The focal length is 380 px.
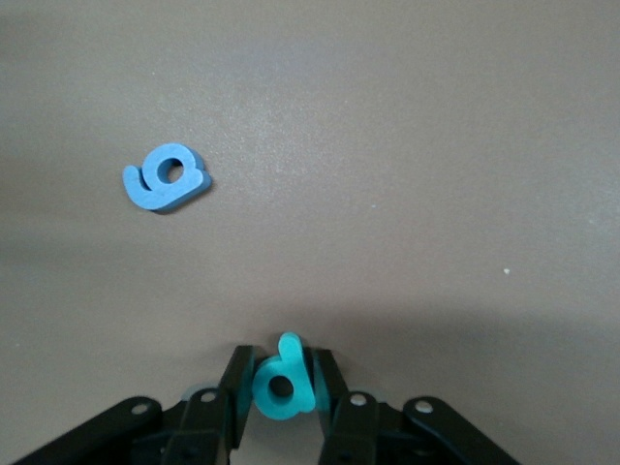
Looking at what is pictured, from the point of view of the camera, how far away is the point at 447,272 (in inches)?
6.09

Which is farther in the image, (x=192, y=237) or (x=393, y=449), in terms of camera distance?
(x=192, y=237)

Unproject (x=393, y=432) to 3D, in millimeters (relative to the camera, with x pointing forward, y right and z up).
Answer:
(105, 23, -56)

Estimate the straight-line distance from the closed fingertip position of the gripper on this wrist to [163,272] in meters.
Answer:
0.070

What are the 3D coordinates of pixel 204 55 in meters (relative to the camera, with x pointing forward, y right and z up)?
(0.166, -0.048, 0.079)

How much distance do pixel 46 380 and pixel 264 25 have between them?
0.187m

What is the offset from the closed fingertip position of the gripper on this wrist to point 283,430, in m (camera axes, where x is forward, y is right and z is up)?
(-0.005, -0.002, -0.024)

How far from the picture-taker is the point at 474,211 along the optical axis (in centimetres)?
15.4

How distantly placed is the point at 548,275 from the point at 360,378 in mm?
88

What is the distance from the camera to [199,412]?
0.363 feet

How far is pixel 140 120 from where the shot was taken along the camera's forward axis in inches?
6.60

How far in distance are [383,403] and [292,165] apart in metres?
0.100

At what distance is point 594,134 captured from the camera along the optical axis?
0.151m

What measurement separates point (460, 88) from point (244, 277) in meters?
0.121

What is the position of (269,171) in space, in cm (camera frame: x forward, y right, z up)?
(16.2, -1.8, 2.7)

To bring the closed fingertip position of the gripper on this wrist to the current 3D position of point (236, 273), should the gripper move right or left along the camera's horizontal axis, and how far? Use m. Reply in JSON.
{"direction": "left", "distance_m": 0.022}

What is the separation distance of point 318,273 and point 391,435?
2.78 inches

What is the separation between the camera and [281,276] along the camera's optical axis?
161 mm

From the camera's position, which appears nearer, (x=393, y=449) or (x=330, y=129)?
(x=393, y=449)

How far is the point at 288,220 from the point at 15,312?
0.133 m

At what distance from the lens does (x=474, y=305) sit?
154 millimetres

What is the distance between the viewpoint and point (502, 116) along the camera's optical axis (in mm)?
154

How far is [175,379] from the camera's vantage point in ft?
0.538

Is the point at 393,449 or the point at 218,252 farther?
the point at 218,252

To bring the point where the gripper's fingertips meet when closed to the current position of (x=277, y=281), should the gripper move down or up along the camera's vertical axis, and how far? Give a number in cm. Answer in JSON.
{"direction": "up", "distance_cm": 3.9}
